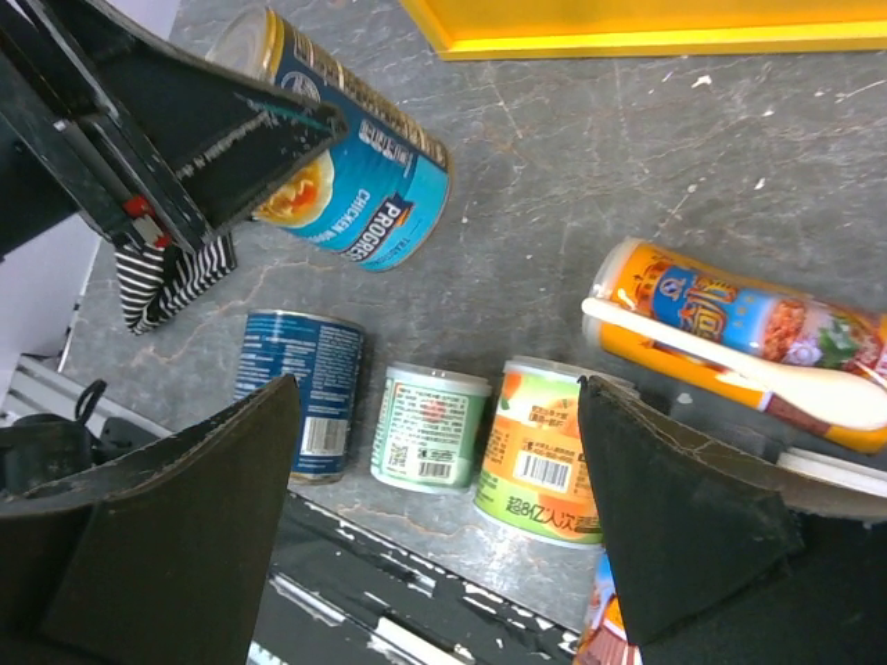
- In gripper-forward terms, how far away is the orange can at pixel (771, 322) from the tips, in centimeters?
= 7.6
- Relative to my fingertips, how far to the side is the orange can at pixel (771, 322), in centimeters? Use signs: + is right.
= 15.1
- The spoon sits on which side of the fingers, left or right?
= right
